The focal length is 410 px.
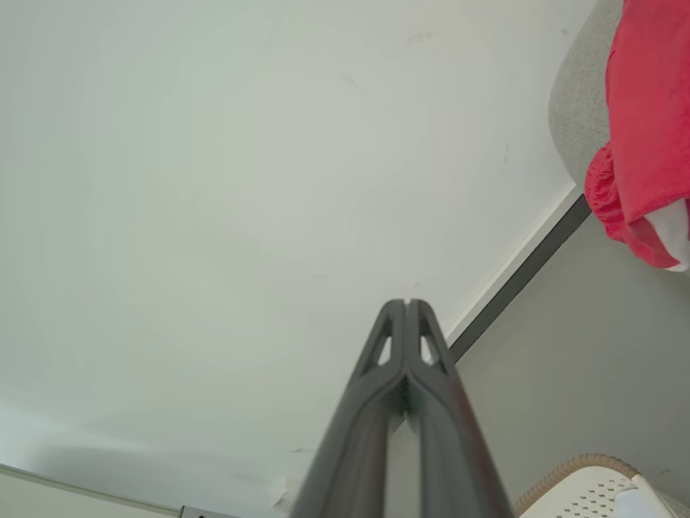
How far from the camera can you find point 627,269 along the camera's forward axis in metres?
0.585

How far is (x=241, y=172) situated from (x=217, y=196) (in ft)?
0.197

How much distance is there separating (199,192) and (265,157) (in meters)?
0.125

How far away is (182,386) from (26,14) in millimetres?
680

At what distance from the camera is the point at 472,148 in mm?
665

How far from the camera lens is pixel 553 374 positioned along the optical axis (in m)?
0.629

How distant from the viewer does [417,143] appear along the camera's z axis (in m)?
0.665

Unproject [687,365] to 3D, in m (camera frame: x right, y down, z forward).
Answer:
(0.426, 0.132, 0.438)

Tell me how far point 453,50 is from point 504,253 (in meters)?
0.364

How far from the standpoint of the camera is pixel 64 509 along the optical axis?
32.80 inches

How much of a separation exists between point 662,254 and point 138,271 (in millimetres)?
793

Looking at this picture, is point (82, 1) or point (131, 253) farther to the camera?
point (131, 253)

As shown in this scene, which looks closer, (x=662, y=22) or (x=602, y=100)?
(x=662, y=22)

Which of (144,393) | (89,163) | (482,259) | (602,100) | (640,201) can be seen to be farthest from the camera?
(144,393)

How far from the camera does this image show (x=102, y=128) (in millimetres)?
670

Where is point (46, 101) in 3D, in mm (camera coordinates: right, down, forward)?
(-424, -224, 652)

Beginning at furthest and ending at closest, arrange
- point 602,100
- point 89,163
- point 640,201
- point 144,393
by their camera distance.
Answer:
point 144,393
point 89,163
point 602,100
point 640,201

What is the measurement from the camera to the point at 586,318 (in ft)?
2.030

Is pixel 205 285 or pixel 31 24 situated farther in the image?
pixel 205 285

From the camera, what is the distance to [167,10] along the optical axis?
0.593 meters

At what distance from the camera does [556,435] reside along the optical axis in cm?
57.0

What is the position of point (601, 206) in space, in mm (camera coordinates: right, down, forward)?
(180, -38, 267)

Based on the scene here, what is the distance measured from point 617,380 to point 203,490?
41.18 inches
